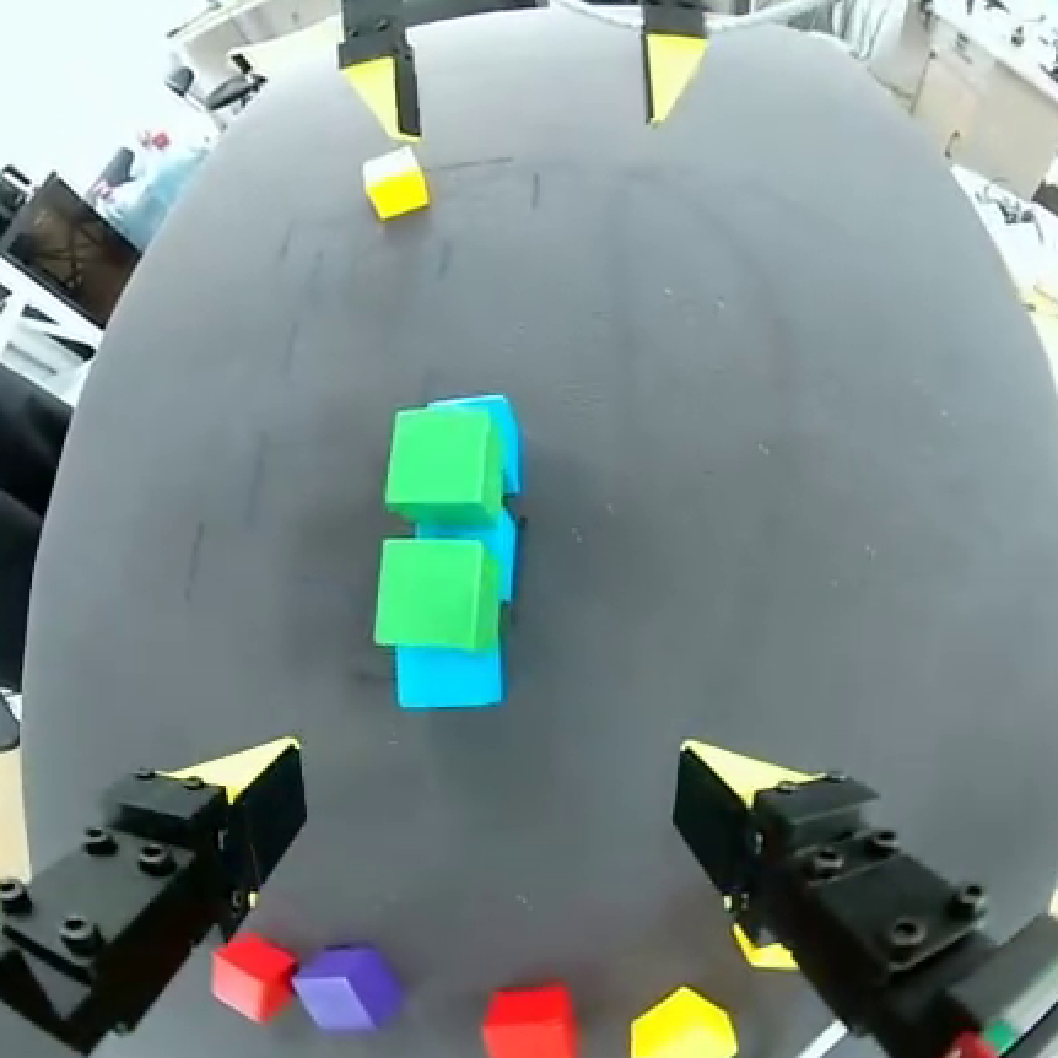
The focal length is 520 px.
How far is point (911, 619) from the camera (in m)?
0.160
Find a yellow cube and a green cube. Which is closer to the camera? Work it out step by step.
Yellow cube: pixel (396, 180), depth ≈ 23.1 cm
Green cube: pixel (433, 585), depth ≈ 14.3 cm
Compare the depths: 14.3 < 23.1
Closer: green cube
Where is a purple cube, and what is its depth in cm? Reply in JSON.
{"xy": [352, 992], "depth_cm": 14.6}
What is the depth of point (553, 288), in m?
0.224
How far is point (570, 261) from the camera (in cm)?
22.6
